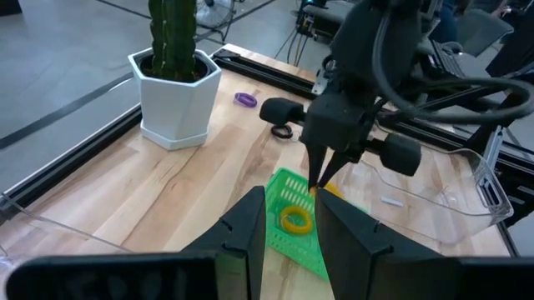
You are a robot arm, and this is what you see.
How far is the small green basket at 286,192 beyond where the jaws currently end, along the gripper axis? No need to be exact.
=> 31 cm.
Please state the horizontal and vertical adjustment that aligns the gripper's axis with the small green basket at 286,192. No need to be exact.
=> 2 cm right, 16 cm down.
